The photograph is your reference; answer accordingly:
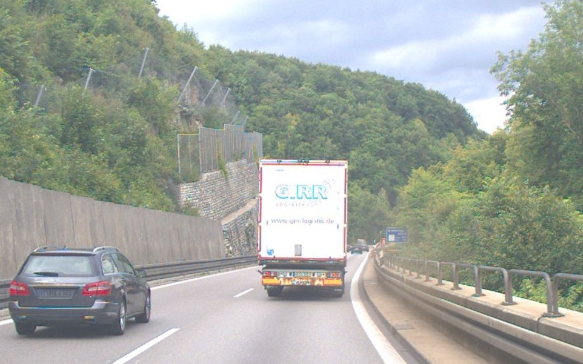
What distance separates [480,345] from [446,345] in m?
1.47

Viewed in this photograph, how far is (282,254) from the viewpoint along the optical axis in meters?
27.3

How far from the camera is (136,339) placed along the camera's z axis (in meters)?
16.4

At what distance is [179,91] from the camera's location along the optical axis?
7321cm

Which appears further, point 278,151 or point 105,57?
point 105,57

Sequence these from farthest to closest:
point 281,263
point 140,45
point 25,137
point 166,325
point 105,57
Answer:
point 140,45 → point 105,57 → point 25,137 → point 281,263 → point 166,325

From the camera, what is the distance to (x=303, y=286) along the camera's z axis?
2749 cm

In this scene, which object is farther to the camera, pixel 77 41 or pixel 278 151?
pixel 77 41

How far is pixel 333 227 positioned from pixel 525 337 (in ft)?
57.9

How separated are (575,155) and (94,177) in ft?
124

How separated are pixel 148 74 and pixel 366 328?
51.5m

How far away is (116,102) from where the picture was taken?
2553 inches

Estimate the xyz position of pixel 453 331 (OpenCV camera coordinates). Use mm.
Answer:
(2520, 2216, 15125)

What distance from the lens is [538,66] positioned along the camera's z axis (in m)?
65.2

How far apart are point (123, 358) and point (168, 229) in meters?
33.5

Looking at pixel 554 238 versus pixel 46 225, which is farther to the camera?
pixel 554 238

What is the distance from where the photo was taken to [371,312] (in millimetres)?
23531

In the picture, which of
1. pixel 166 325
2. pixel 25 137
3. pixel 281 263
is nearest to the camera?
pixel 166 325

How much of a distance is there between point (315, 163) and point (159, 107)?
139ft

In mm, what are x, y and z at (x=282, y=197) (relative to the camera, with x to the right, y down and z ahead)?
(-266, 410, 27431)

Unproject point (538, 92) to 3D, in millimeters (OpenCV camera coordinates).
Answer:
(16364, -5611, 65275)

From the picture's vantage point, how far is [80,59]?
65799 millimetres

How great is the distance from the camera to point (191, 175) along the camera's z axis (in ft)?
215
